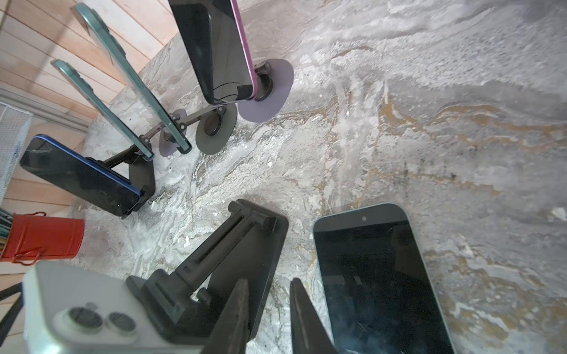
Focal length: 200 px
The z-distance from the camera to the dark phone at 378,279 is 14.8 cm.
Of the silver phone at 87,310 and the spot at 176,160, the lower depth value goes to the silver phone at 87,310.
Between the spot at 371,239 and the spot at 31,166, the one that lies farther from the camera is the spot at 31,166.
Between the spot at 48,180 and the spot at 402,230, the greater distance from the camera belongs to the spot at 48,180.
